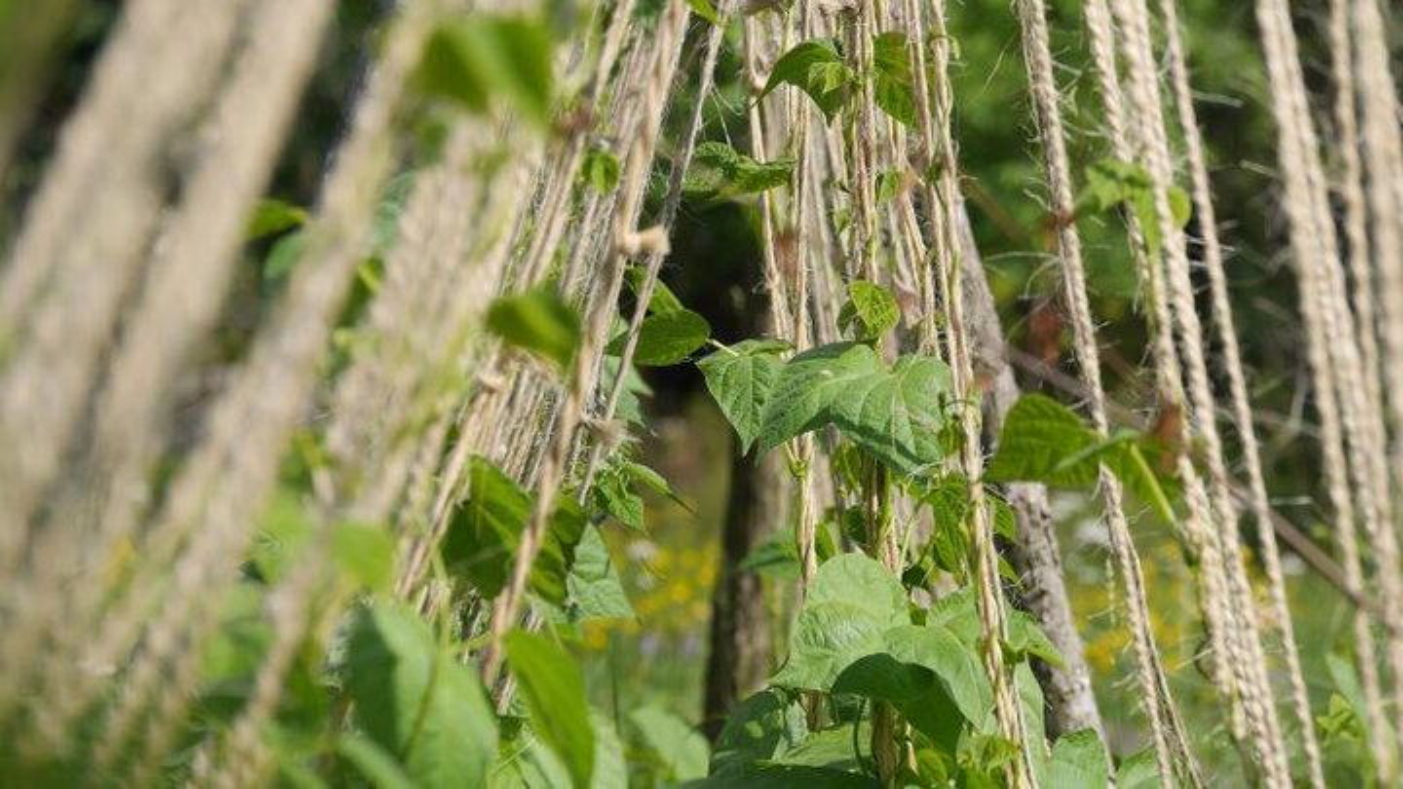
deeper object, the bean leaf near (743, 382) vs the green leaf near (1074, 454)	bean leaf
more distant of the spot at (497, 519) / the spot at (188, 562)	spot at (497, 519)
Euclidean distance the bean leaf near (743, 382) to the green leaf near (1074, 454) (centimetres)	28.0
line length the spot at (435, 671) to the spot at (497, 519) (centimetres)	11.5
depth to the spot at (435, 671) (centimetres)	108.5
